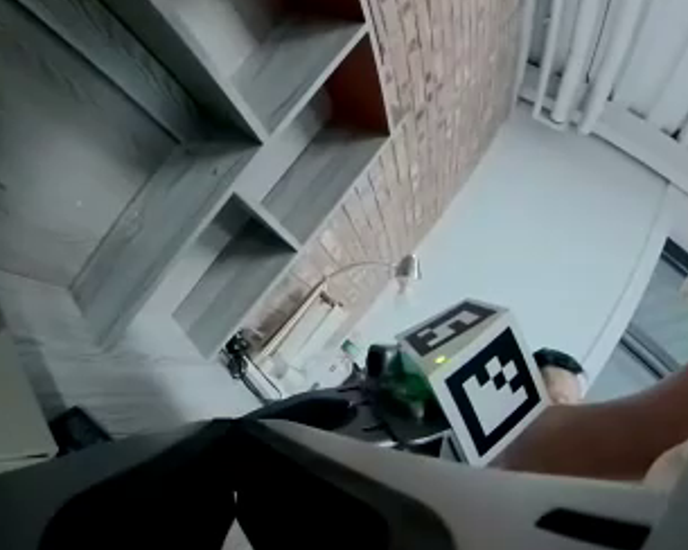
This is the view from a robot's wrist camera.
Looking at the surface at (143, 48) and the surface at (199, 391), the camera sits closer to the surface at (143, 48).
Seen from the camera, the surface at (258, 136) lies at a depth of 36.2 cm.
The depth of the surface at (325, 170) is 64.2 cm.
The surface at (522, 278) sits 190.9 cm from the camera.
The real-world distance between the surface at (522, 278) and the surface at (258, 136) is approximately 189.0 cm.
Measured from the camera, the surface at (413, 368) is 20.6 cm away.
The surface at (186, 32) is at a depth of 21.9 cm.
